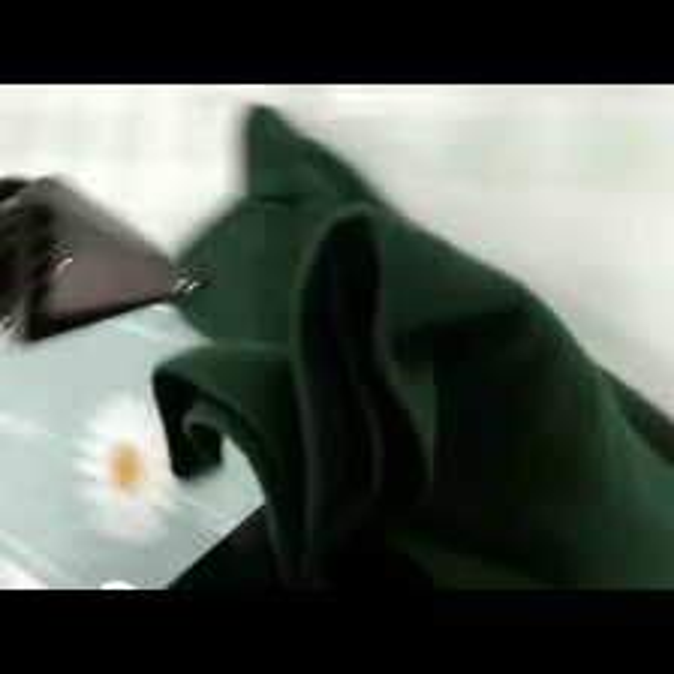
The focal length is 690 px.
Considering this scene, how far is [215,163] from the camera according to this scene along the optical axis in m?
0.546

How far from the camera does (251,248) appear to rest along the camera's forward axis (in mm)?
493

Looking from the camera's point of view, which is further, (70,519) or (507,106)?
(70,519)

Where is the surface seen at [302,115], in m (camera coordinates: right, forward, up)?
(0.007, 0.503, 0.189)

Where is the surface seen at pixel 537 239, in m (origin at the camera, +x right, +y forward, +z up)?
(0.140, 0.394, 0.077)

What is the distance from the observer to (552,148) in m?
0.394

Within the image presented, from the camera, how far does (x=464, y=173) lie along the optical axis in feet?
1.389

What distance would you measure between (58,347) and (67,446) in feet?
0.311

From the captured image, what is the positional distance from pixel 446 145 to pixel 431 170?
0.017m

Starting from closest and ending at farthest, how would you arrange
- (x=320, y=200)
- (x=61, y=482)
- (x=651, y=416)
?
(x=651, y=416), (x=320, y=200), (x=61, y=482)

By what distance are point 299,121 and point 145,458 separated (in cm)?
29.1

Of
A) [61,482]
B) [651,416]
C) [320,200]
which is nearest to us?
[651,416]

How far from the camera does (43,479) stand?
0.647 metres

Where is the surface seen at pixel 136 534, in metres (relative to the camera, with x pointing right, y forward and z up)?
(-0.128, 0.569, -0.132)

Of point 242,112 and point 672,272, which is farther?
point 242,112

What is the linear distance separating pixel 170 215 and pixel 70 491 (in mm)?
263

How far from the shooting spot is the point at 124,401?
23.12 inches

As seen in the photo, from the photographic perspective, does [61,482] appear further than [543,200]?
Yes

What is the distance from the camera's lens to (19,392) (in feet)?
2.229

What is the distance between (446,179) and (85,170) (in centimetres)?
36.8

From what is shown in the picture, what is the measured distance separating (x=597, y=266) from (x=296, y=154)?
221 millimetres

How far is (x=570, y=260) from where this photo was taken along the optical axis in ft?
1.254

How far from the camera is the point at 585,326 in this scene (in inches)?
14.76
